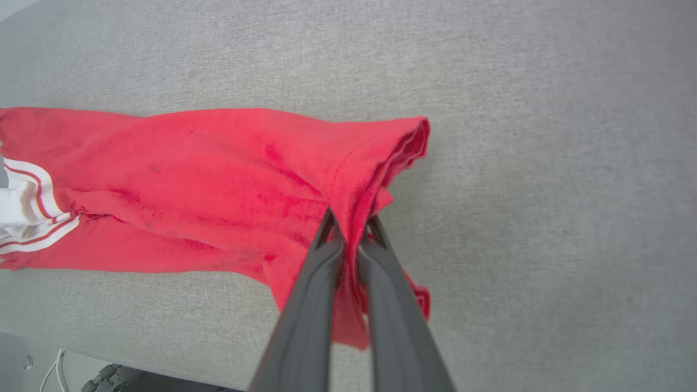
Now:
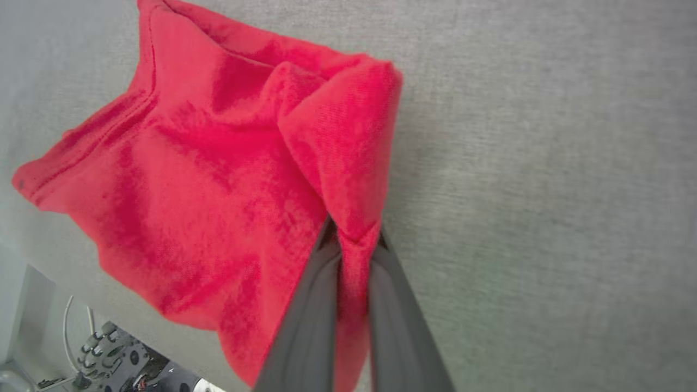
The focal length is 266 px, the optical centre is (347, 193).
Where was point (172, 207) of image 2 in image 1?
[129, 228]
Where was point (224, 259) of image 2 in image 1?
[174, 256]
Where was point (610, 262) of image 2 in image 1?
[414, 185]
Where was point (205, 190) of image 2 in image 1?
[152, 208]
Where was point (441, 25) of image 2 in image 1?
[293, 64]
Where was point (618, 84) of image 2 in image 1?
[398, 78]
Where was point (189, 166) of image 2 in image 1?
[138, 193]
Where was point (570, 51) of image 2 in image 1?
[369, 65]
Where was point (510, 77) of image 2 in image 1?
[337, 88]
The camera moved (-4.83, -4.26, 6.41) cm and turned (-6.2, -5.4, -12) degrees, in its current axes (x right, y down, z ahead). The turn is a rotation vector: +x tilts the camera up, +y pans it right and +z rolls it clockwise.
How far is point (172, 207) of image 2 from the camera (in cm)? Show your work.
Match in image 1: (129, 228)
Lens distortion: small
With the camera's turn undone = (129, 228) rotated by (6.2, 5.4, 12) degrees = (168, 157)
Parallax in y = 157 - 207 = -50 px
Pixels from centre = 157 - 193 = -36 px
Depth = (focal length × move down - pixels from centre × move ahead) / parallax = (266 × (-4.26) - (-36) × 6.41) / (-50) = (-1133.16 - (-230.76)) / (-50) = -902.4 / (-50) = 18.0 cm
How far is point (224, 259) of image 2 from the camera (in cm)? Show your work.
Match in image 1: (174, 256)
Lens distortion: small
With the camera's turn undone = (174, 256) rotated by (6.2, 5.4, 12) degrees = (204, 192)
Parallax in y = 192 - 259 = -67 px
Pixels from centre = 192 - 193 = -1 px
Depth = (focal length × move down - pixels from centre × move ahead) / parallax = (266 × (-4.26) - (-1) × 6.41) / (-67) = (-1133.16 - (-6.41)) / (-67) = -1126.75 / (-67) = 16.8 cm
